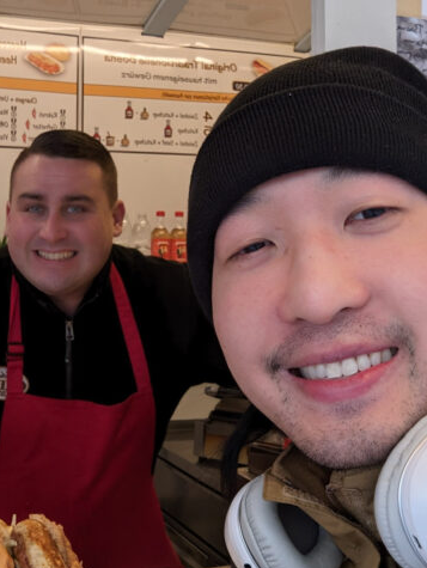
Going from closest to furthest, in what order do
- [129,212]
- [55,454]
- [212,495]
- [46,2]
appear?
[55,454] → [212,495] → [46,2] → [129,212]

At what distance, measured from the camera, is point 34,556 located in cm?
64

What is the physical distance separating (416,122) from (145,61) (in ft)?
11.4

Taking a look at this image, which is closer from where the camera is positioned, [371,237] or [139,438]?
[371,237]

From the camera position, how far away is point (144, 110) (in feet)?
13.4

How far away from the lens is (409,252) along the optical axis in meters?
0.75

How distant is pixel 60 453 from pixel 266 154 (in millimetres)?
1562

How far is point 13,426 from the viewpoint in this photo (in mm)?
2104

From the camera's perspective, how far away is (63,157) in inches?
87.9

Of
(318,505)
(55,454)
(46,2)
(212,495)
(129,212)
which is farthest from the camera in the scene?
(129,212)

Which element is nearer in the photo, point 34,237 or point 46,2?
point 34,237

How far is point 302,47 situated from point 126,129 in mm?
1064

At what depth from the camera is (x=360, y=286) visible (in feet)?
2.39

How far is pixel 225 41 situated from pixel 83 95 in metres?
0.90

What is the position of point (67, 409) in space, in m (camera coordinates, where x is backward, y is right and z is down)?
(-2.13, -0.42, 0.36)

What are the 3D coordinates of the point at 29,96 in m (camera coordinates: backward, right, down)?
(-3.81, -0.95, -0.97)

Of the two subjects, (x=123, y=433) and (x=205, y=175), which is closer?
(x=205, y=175)

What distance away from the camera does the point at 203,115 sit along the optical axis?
423 cm

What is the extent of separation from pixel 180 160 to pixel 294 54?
0.91 m

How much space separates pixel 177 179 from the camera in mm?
4197

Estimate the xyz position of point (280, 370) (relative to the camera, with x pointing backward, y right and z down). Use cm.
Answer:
(-76, 7, 9)

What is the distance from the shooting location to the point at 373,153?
77cm

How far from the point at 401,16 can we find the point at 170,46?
125 inches
